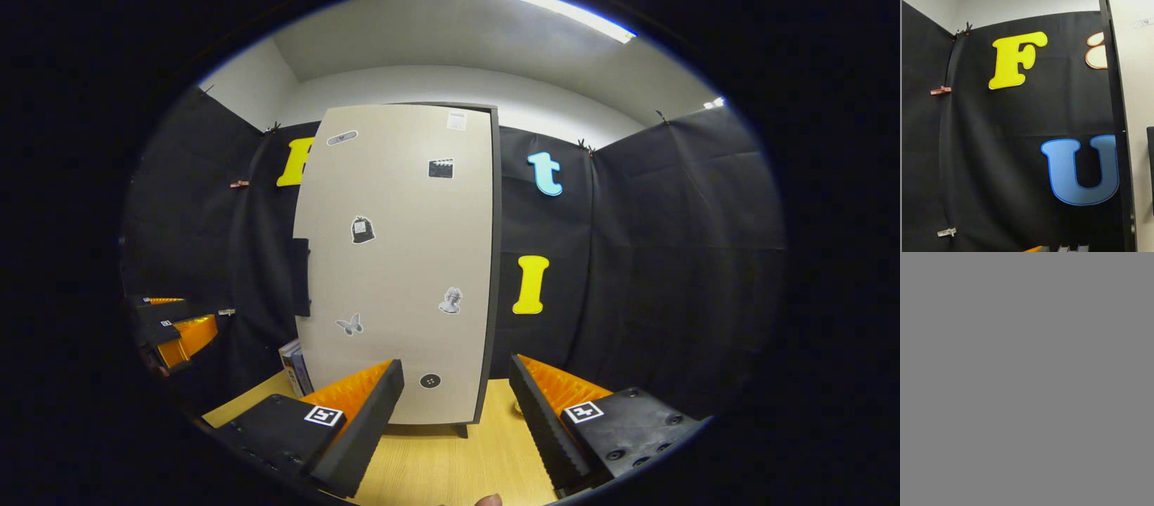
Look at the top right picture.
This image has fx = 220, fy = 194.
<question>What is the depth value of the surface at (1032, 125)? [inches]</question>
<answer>35.2</answer>
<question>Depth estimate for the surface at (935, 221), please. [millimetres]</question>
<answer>819</answer>
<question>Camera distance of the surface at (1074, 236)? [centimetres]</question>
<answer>75.8</answer>
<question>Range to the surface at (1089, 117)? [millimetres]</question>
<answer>827</answer>
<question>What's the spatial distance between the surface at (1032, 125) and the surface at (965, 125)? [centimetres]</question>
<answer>31.7</answer>
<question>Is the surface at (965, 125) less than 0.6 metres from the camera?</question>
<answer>No</answer>
